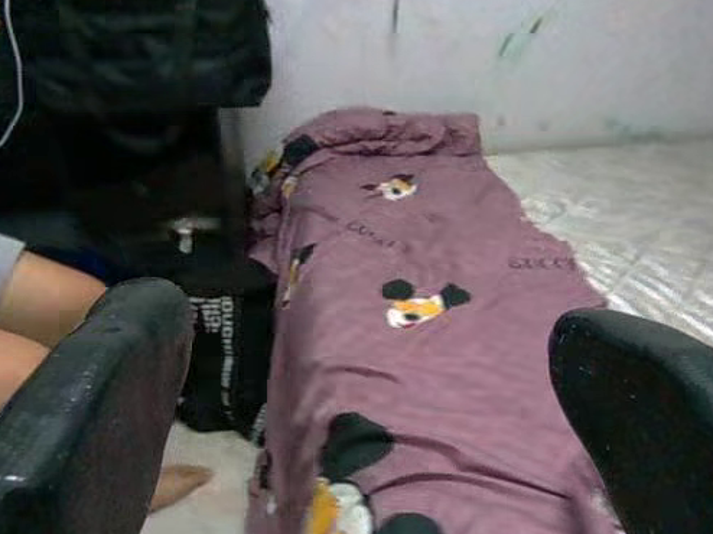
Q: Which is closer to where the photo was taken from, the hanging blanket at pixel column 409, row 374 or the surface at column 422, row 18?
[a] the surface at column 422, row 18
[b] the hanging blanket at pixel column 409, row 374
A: b
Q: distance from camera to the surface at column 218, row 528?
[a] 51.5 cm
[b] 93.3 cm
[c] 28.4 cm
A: b
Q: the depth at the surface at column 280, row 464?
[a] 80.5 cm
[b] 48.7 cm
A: a
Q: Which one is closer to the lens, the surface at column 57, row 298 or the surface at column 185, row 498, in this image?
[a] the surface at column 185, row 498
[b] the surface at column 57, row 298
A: b
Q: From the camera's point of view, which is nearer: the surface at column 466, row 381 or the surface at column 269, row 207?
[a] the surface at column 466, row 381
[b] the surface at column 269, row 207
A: a
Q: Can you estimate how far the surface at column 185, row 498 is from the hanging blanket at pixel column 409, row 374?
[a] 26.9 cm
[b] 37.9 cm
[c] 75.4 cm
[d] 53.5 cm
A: d
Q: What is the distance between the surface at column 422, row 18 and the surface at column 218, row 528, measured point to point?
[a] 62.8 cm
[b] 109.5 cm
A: b
